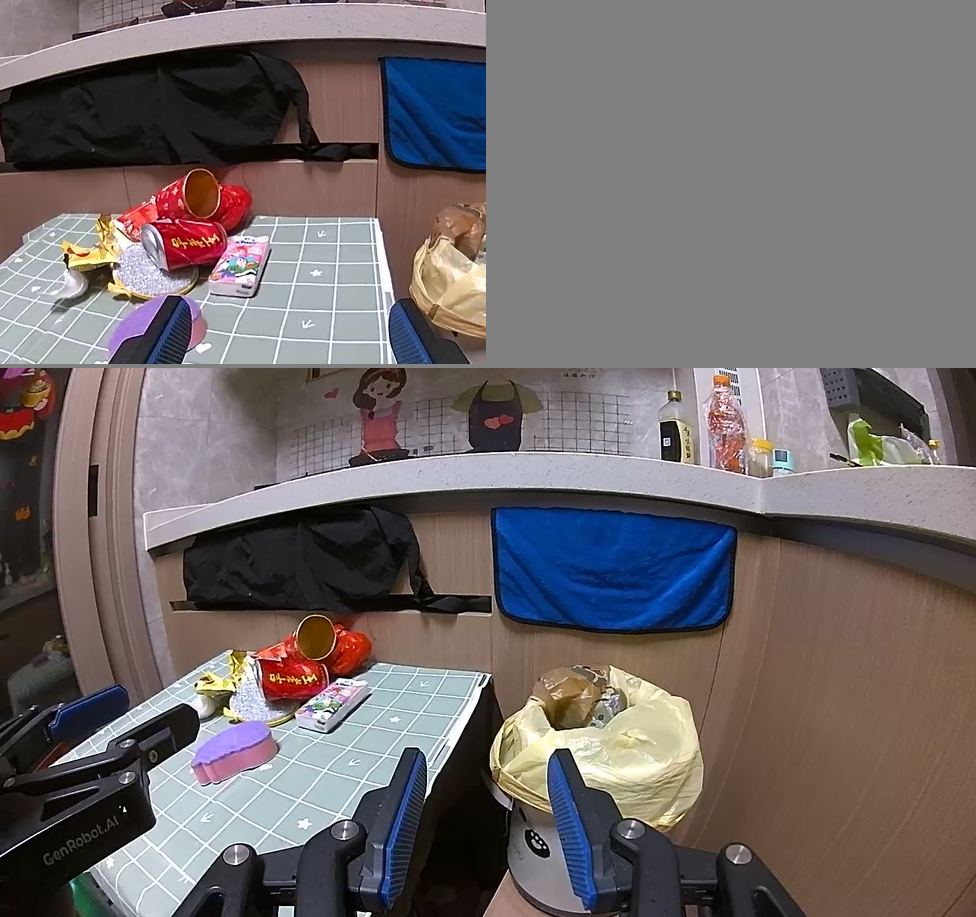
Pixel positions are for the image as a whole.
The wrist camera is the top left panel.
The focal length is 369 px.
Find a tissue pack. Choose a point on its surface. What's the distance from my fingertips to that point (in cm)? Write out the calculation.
Where the fingertips would meet: pixel (287, 299), depth ≈ 13.1 cm
Tissue pack: pixel (241, 266), depth ≈ 42.8 cm
Ahead = object depth − fingertip depth = 42.8 − 13.1 = 29.7 cm
Right of the fingertips ≈ -5.5 cm
Down from the fingertips ≈ 3.9 cm
Straight-line distance = √(ahead² + right² + down²) = √(29.7² + (-5.5)² + 3.9²) = 30.5 cm
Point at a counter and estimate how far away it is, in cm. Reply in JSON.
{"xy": [347, 25], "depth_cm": 47.1}
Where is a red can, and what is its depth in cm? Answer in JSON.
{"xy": [186, 243], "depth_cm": 41.7}
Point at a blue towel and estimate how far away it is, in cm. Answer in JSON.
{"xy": [479, 112], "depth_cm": 50.2}
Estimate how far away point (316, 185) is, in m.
0.587
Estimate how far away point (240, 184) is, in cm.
60.4
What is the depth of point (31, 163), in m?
0.642
